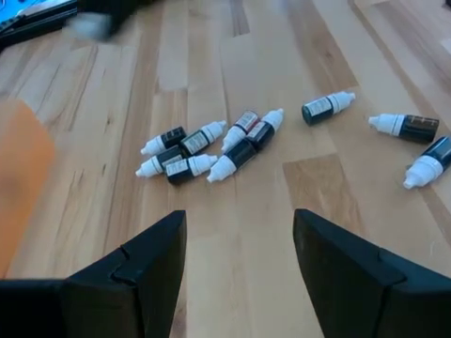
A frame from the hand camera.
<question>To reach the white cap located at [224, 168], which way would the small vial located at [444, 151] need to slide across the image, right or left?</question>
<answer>left</answer>
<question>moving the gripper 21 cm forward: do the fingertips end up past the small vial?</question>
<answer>Yes</answer>
